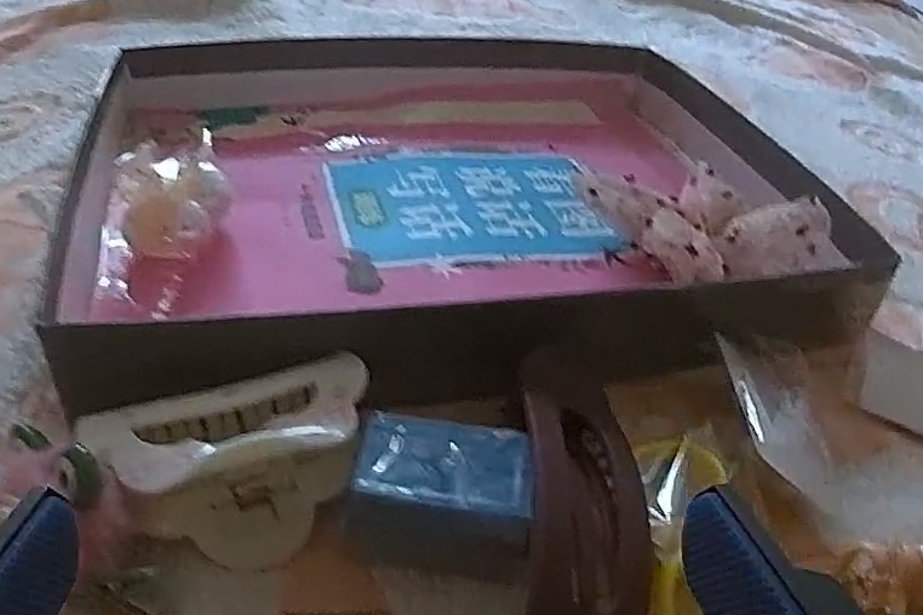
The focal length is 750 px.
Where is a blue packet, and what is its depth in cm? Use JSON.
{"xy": [440, 484], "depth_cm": 16.5}
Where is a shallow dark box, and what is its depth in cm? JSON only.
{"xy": [460, 332], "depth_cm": 20.6}
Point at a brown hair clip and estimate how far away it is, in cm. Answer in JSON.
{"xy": [583, 550], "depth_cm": 15.5}
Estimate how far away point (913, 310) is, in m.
0.28
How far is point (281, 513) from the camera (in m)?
0.17
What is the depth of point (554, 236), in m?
0.30
